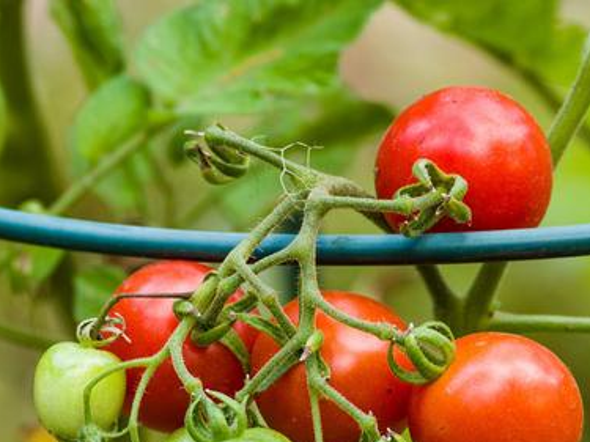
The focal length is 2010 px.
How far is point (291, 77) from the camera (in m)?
0.43
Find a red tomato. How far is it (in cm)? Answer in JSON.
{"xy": [472, 154], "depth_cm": 34.5}
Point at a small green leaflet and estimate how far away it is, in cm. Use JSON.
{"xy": [112, 132], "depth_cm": 44.2}
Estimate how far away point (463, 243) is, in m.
0.34
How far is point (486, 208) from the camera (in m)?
0.35
